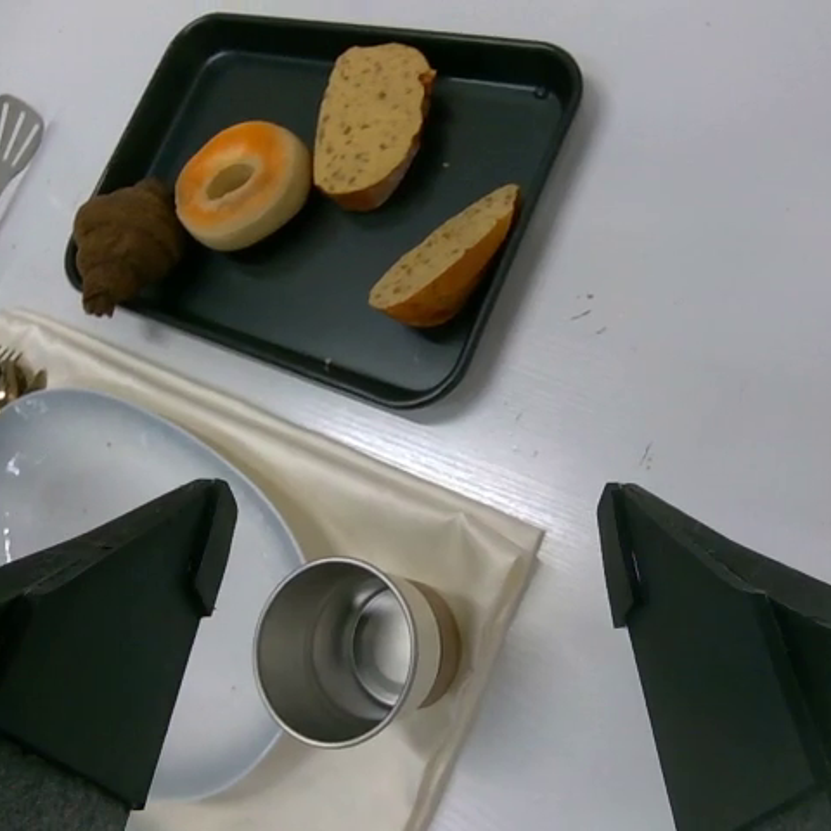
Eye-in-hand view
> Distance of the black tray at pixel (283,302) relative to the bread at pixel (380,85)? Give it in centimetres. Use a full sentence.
distance from the bread at pixel (380,85) to the black tray at pixel (283,302) is roughly 15.3 cm
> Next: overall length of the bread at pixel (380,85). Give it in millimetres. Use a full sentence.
The longest side of the bread at pixel (380,85) is approximately 114 mm.
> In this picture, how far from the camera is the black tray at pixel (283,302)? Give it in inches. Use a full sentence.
In camera coordinates, the black tray at pixel (283,302) has a depth of 17.7 in.
